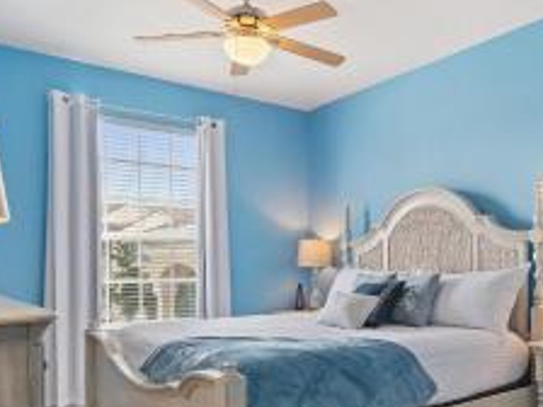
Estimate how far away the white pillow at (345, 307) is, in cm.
331.4
